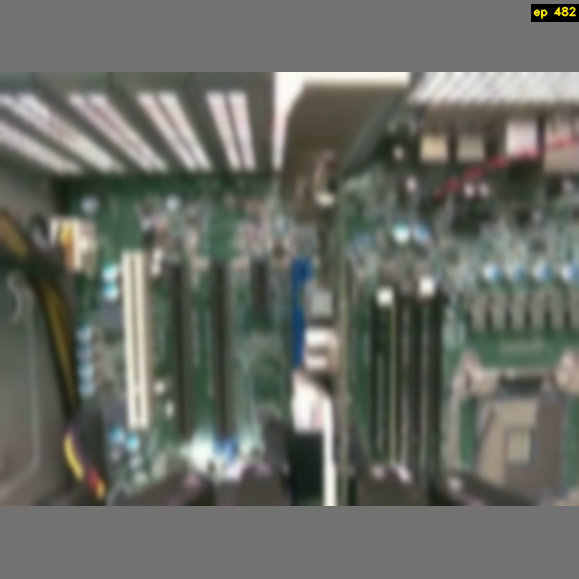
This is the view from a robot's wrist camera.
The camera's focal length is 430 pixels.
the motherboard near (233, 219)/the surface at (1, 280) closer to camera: the surface at (1, 280)
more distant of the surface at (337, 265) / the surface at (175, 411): the surface at (175, 411)
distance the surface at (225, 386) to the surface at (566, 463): 19 cm
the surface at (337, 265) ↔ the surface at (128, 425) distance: 15 cm
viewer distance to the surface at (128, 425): 21 cm
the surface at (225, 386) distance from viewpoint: 22 cm
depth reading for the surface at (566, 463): 23 cm
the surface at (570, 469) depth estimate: 23 cm
